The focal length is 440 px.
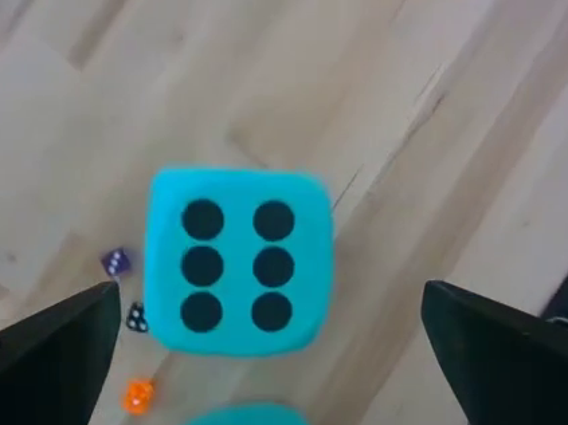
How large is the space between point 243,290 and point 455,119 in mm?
183

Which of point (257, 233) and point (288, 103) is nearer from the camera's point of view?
point (257, 233)

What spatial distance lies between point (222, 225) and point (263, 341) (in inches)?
2.01

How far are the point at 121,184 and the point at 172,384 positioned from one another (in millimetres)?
123

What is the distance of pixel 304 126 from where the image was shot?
10.37 inches

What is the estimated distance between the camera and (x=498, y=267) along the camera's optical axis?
0.950ft

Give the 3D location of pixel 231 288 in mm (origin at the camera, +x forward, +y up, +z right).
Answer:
(177, -31, -22)

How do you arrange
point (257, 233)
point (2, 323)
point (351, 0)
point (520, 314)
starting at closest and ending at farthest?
point (520, 314) → point (257, 233) → point (2, 323) → point (351, 0)

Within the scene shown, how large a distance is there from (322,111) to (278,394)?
17.4 centimetres

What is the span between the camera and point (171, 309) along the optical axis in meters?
0.17

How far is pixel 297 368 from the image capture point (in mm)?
267

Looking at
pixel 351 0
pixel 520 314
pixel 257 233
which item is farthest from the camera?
pixel 351 0

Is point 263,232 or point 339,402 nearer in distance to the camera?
point 263,232

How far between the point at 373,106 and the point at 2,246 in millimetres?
234

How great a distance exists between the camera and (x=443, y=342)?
102mm

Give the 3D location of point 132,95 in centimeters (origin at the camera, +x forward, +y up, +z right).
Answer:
(24.3, 6.7, -8.8)

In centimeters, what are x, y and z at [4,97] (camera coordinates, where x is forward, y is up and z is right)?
(22.9, 6.6, -15.8)

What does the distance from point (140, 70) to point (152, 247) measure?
12.3cm

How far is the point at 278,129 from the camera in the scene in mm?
260

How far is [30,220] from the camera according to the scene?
23.4 cm

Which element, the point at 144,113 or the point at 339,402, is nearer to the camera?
the point at 144,113

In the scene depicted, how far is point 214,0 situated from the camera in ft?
0.82

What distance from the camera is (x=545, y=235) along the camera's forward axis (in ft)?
0.97
